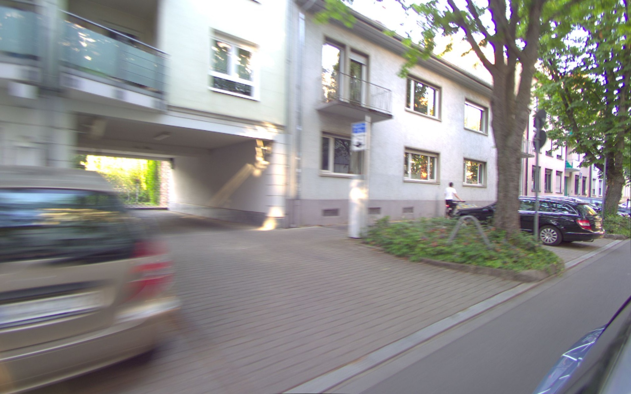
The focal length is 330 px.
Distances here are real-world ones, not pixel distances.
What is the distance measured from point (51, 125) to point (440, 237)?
8250 millimetres

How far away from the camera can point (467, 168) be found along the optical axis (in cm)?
1856

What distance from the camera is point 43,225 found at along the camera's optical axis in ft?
7.01

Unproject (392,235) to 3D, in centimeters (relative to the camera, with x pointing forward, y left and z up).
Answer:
(745, -185, -94)

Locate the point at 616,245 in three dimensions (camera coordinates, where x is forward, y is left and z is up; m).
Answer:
(10.30, -9.62, -1.59)

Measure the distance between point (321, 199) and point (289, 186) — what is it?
1.43 m

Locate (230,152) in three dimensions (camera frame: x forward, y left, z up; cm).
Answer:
(1263, 312, 152)

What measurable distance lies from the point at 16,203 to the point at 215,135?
8.91 meters

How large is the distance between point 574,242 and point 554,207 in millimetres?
1432

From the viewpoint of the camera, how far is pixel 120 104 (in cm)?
732

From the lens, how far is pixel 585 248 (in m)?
9.51

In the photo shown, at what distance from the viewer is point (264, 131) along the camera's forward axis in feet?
32.3

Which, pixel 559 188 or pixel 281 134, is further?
pixel 559 188

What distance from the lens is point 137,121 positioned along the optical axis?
8055 millimetres

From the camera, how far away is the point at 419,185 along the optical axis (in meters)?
15.1

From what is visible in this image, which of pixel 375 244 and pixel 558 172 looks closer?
pixel 375 244

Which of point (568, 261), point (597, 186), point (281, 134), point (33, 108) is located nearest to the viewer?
point (33, 108)

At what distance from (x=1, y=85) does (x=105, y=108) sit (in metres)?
1.69

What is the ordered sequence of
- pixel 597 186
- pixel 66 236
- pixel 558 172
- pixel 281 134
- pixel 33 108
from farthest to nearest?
pixel 597 186 > pixel 558 172 > pixel 281 134 > pixel 33 108 > pixel 66 236

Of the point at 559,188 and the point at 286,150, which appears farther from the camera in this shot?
the point at 559,188

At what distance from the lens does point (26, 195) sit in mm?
2098

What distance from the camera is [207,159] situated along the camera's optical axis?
14.4 meters

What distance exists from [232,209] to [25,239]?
1040cm
